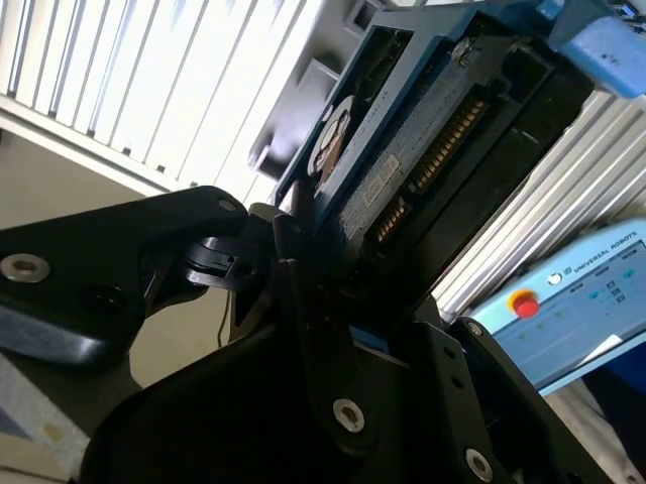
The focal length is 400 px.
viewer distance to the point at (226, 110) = 0.425 m
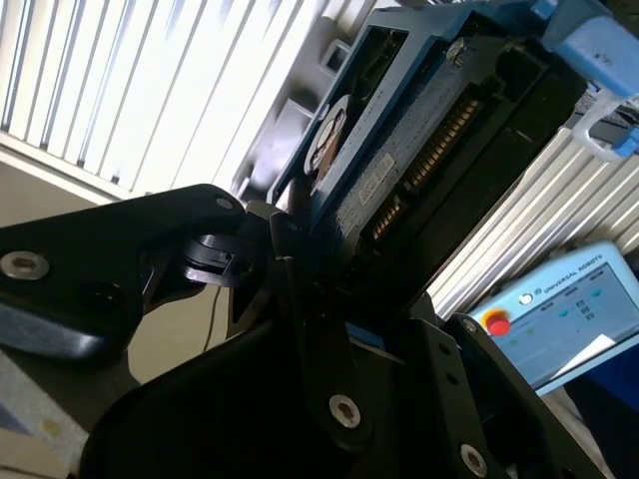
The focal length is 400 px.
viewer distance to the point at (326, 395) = 0.068 m
